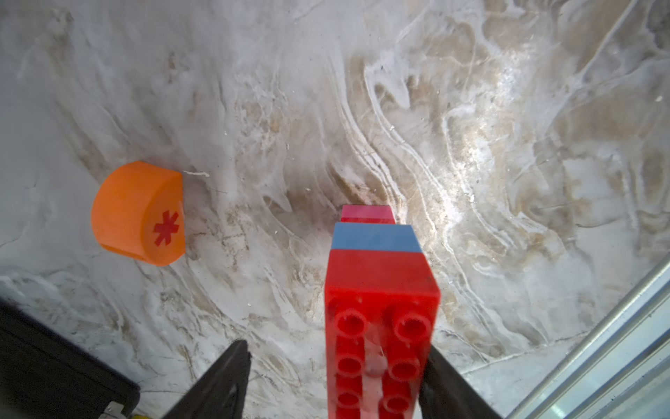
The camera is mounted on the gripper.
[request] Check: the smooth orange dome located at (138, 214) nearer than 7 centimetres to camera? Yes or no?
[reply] no
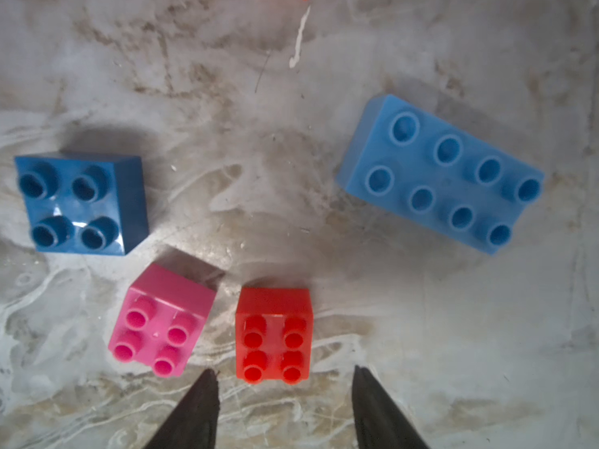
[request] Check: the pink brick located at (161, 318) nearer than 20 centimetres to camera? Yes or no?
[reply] yes
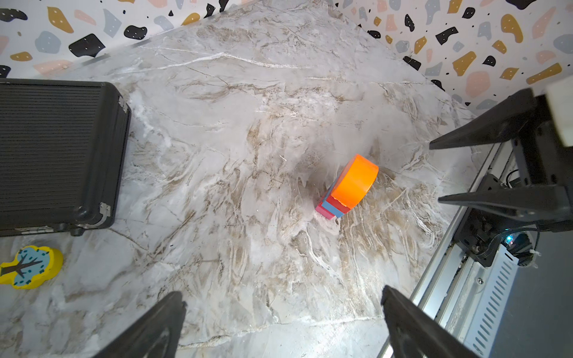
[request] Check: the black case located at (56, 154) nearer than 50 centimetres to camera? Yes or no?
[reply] yes
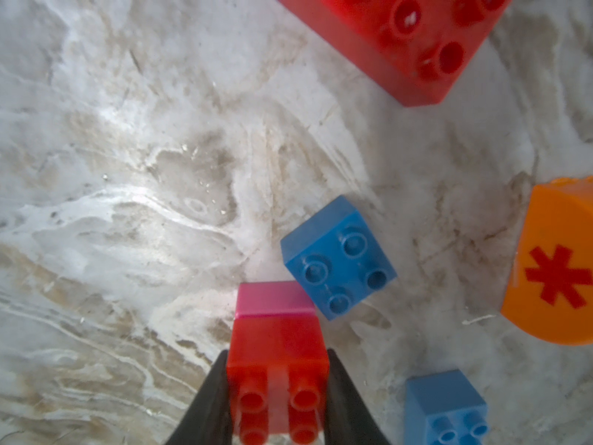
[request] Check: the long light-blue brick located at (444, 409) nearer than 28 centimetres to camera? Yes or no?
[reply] yes
